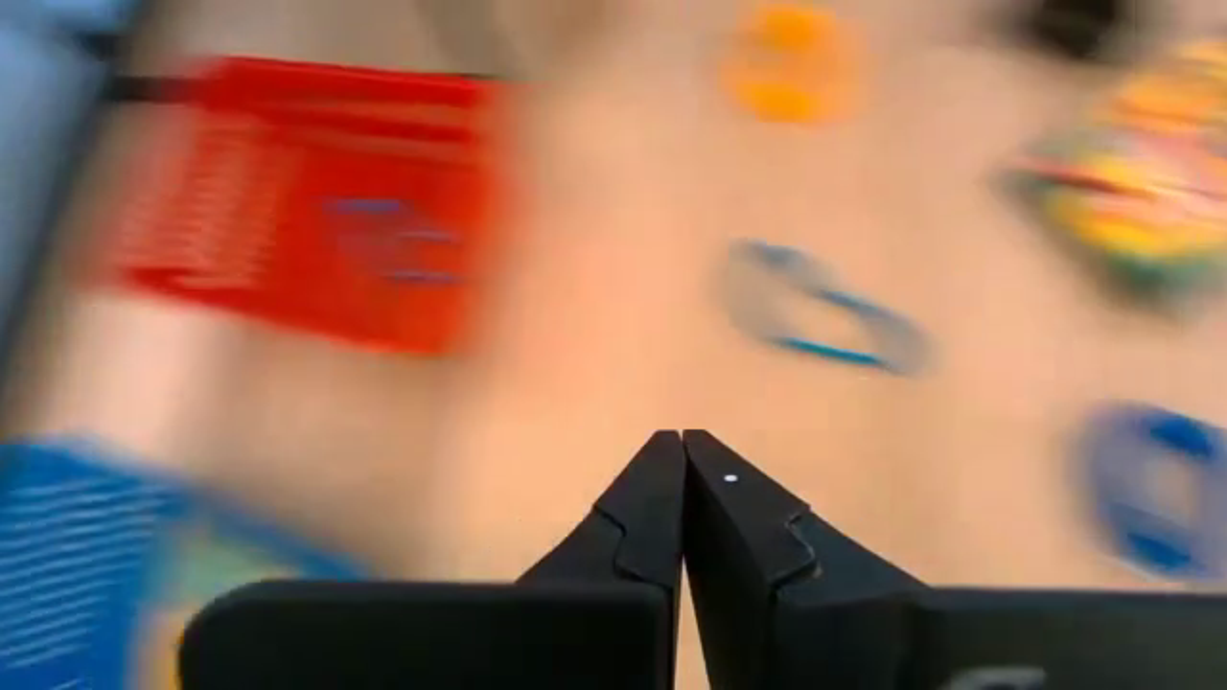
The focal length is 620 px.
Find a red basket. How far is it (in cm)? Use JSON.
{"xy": [303, 219], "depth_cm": 29.9}
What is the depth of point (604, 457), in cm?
25.0
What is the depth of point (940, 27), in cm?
27.5
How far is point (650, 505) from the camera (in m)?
0.08
